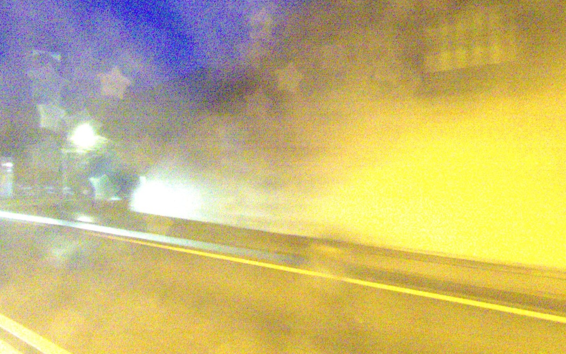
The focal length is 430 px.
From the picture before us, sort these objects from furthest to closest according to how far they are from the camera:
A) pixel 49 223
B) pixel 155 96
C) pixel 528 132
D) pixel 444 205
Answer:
pixel 155 96
pixel 49 223
pixel 444 205
pixel 528 132

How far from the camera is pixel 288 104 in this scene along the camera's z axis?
872 cm

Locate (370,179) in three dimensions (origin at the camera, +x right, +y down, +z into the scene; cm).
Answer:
(148, 4, 749)

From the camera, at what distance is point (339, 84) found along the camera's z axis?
25.7ft

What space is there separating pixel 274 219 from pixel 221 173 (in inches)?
83.3

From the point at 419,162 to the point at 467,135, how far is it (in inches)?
32.2

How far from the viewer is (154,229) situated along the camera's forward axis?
1221cm

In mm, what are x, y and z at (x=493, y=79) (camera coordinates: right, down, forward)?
(2883, -1309, 6098)

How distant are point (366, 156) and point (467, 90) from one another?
1.91 m

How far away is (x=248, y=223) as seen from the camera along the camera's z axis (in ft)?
30.7

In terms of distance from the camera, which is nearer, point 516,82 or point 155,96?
point 516,82

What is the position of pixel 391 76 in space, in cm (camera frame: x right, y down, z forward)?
(176, -160, 713)

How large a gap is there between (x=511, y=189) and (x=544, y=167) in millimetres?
470

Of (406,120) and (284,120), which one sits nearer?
(406,120)

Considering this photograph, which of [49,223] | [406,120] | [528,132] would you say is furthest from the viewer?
[49,223]

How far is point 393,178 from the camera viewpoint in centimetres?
722

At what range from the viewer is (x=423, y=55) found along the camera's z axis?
22.2ft

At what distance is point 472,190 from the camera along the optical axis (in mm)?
6308

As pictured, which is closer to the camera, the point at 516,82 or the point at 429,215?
the point at 516,82

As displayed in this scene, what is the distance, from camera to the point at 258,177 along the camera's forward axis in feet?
30.7

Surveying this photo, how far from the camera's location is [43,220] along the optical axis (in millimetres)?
11429

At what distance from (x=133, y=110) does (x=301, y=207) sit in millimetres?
43826

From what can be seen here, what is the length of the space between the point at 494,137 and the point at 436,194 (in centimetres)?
113
